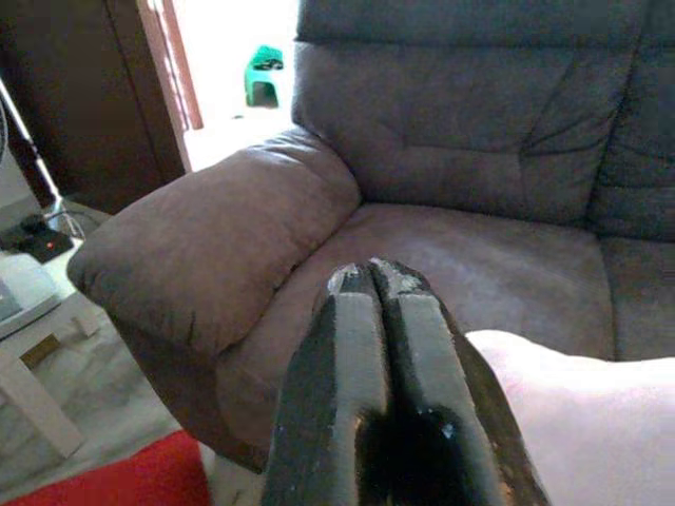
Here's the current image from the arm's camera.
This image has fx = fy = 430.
Does point 411,304 sit beyond the 3.1 centimetres mark from the camera? Reply YES or NO. -> YES.
Answer this for the image: point 305,339 closer to the camera than point 282,284? Reply YES or NO. -> YES.
How far is point 89,370 from where the picture was taken? Measure in cm. Round it. Number only. -> 107
What distance is point 146,371 from the camera at? Measure in cm. Round it. Number only. -> 75
what depth is point 452,288 at
Measure in cm. Round it. Number only. -> 61
depth from camera for point 580,216
Measure in cm. Round it. Number only. -> 75
